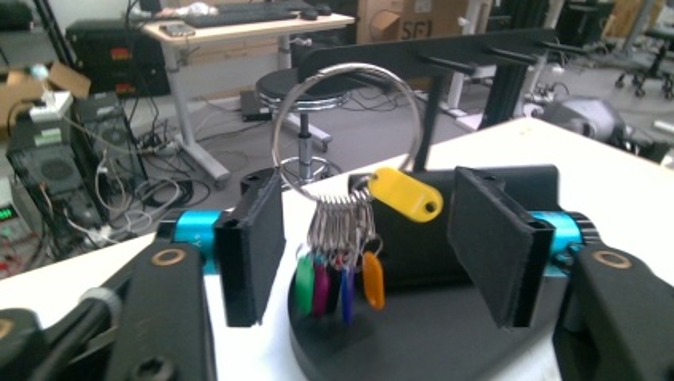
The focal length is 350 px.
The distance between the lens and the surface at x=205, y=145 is 6.0 feet.
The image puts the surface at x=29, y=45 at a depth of 7.1 feet.
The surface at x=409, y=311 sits 0.9 feet from the camera.
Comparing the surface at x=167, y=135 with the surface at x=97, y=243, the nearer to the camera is the surface at x=97, y=243.
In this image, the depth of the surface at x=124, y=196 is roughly 4.6 feet.
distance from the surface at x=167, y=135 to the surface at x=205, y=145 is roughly 0.7 feet
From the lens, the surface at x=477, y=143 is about 1.7 feet away.
